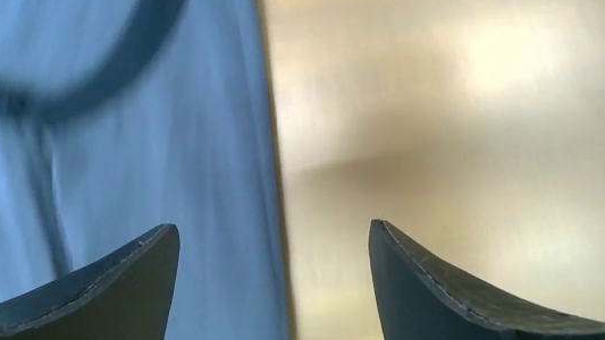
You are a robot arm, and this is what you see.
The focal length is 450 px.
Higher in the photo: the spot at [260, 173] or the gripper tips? The spot at [260, 173].
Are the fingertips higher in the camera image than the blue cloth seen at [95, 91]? No.
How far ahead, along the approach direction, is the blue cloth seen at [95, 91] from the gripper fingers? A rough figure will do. About 11 centimeters.
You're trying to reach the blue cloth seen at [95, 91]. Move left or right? Left.
